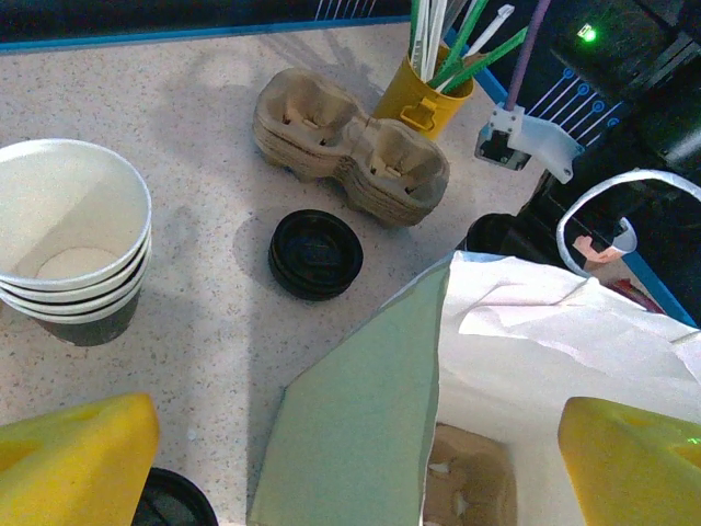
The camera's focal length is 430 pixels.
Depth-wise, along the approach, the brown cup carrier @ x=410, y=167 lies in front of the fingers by 42.8 cm.
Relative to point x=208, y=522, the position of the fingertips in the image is higher.
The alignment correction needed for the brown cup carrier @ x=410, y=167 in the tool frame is 6.0 cm to the right and 5.4 cm down.
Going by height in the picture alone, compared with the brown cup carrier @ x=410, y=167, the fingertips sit lower.
